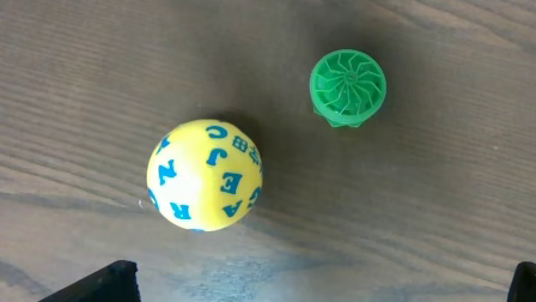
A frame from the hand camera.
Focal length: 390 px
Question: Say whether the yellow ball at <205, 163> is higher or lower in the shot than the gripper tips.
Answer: Higher

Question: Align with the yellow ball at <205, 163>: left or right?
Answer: left

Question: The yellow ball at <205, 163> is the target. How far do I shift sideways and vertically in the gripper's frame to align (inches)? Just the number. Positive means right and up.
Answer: [-2.3, -1.0]

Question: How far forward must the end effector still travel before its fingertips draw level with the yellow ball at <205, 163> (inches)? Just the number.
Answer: 4.3

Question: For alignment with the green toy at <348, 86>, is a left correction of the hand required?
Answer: No

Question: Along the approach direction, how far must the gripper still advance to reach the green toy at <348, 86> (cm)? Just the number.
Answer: 17.7

